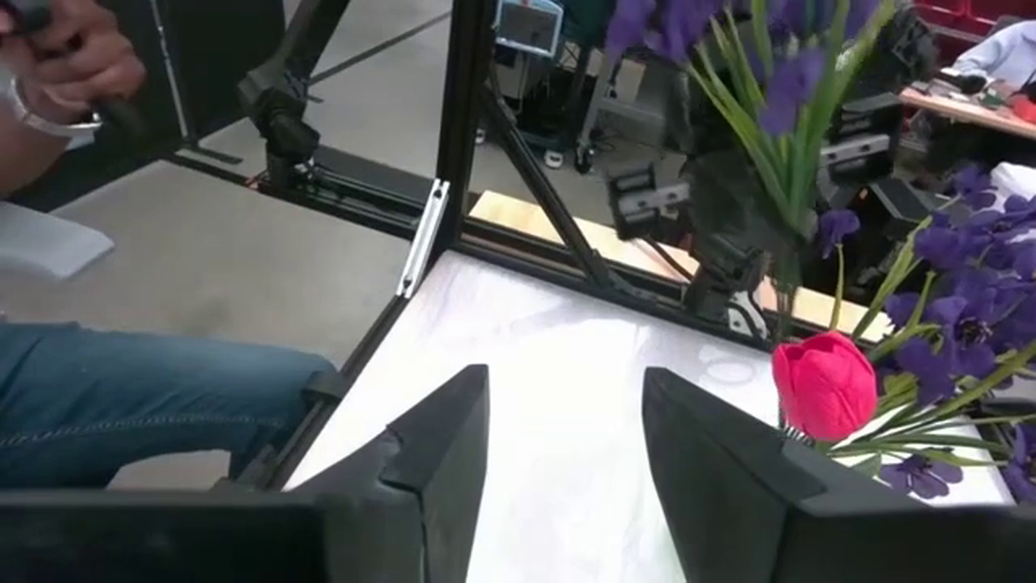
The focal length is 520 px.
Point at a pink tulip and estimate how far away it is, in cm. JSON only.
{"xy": [826, 381], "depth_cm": 19.3}
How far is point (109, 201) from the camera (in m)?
1.952
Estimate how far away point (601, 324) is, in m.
0.661
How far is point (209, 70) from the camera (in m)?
2.331
